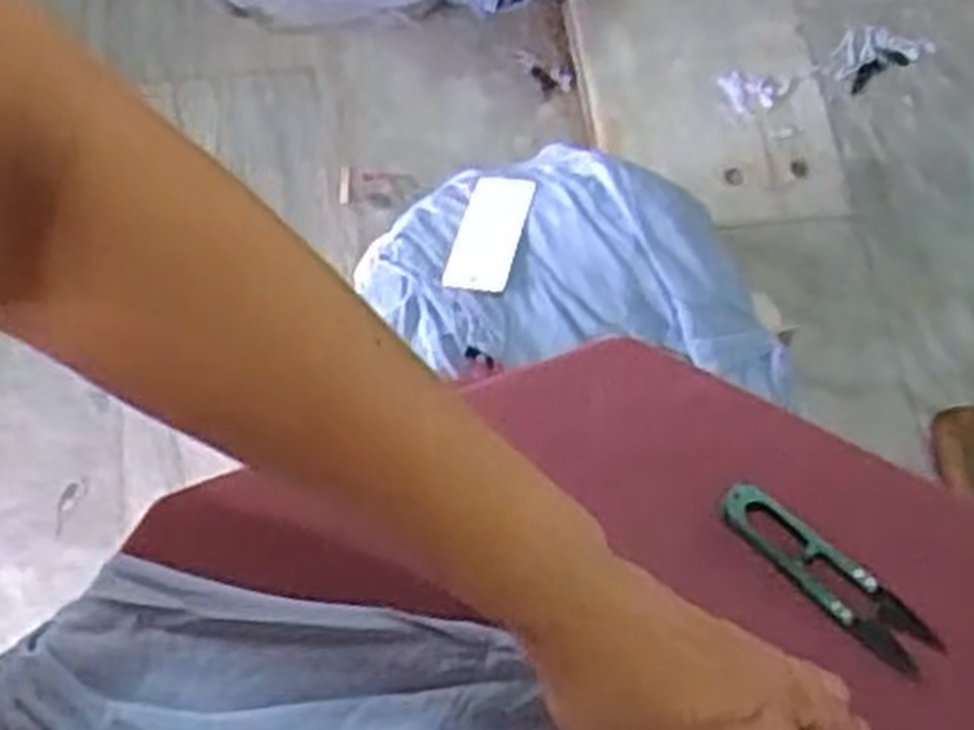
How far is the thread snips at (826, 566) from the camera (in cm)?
50.6
